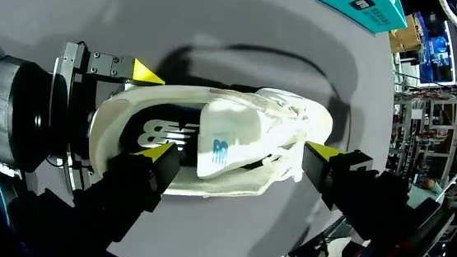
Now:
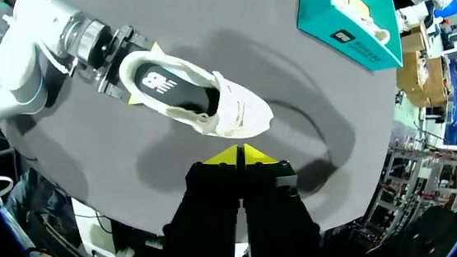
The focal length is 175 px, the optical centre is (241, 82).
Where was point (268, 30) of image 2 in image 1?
[288, 3]
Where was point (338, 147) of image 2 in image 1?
[365, 119]
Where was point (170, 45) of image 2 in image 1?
[160, 53]
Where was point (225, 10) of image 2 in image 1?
out of view
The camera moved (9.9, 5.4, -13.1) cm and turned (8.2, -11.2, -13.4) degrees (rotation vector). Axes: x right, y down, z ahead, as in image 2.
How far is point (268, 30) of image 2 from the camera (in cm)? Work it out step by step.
In image 1: (288, 3)
Lens distortion: too large to triangulate
Estimated depth ≈ 40.3 cm
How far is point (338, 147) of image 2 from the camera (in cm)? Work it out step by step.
In image 1: (365, 119)
Lens distortion: too large to triangulate
Estimated depth ≈ 43.7 cm
